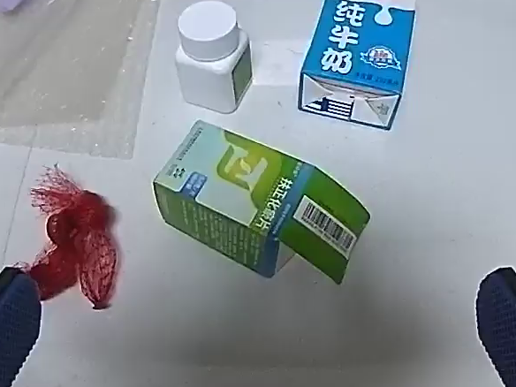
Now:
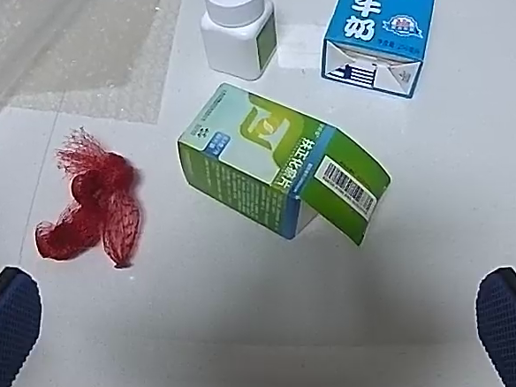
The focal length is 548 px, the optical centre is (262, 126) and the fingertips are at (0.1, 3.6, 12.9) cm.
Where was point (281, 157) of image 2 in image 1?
[259, 197]
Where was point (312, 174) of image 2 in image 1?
[290, 214]
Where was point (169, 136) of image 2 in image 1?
[144, 174]
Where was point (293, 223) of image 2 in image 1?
[272, 263]
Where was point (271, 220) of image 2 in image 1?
[250, 259]
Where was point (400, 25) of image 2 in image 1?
[378, 56]
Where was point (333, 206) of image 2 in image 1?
[312, 246]
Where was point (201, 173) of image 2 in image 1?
[178, 213]
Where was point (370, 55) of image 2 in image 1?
[348, 87]
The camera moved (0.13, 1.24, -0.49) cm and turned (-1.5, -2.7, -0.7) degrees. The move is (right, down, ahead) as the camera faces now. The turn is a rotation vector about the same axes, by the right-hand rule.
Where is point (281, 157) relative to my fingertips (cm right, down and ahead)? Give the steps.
Same point in image 1: (259, 197)
Lens distortion: small
With the camera's turn undone = (259, 197) rotated by (1.5, 2.7, 0.7) degrees = (284, 183)
Shift in y = 183 − 157 = 26 px
Pixels from centre = 183 − 126 = 57 px
Depth = (focal length × move down − pixels from centre × move ahead) ÷ shift = (548 × 1.24 − 57 × (-0.49)) ÷ 26 = (679.52 − (-27.93)) ÷ 26 = 707.45 ÷ 26 = 27.2 cm
Right of the camera = (x − centre x) × depth ÷ focal length = (281 − 262) × 27.2 ÷ 548 = 0.9 cm
Down from the camera = (y − centre y) × depth ÷ focal length = (157 − 126) × 27.2 ÷ 548 = 1.5 cm
Offset = (right, down, depth) − fingertips = (0.9, 1.5, 27.2) − (0.1, 3.6, 12.9) = (0.8, -2.1, 14.3) cm
If I closed now, would that point be between the fingertips? no
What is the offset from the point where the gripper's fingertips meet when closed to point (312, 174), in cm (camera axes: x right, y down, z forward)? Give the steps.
Same point in image 1: (290, 214)
Lens distortion: small
With the camera's turn undone = (290, 214) rotated by (1.5, 2.7, 0.7) degrees = (315, 200)
Shift in y = 200 − 174 = 26 px
Pixels from centre = 200 − 126 = 74 px
Depth = (focal length × move down − pixels from centre × move ahead) ÷ shift = (548 × 1.24 − 74 × (-0.49)) ÷ 26 = (679.52 − (-36.26)) ÷ 26 = 715.78 ÷ 26 = 27.5 cm
Right of the camera = (x − centre x) × depth ÷ focal length = (312 − 262) × 27.5 ÷ 548 = 2.5 cm
Down from the camera = (y − centre y) × depth ÷ focal length = (174 − 126) × 27.5 ÷ 548 = 2.4 cm
Offset = (right, down, depth) − fingertips = (2.5, 2.4, 27.5) − (0.1, 3.6, 12.9) = (2.4, -1.2, 14.6) cm
If I closed now, would that point be between the fingertips? no
